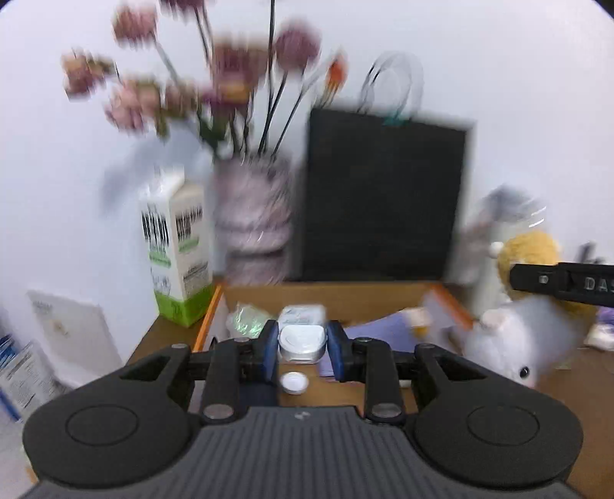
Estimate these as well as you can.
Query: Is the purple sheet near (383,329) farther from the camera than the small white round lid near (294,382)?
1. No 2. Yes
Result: 2
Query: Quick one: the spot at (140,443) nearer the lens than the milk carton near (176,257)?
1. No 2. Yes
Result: 2
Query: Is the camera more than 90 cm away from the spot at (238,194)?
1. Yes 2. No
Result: 2
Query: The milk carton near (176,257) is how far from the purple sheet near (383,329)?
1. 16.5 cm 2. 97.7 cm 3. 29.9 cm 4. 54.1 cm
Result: 3
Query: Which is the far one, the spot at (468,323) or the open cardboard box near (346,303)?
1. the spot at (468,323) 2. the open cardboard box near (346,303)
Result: 2
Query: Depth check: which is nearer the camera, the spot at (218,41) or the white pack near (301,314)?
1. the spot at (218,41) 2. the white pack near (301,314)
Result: 1
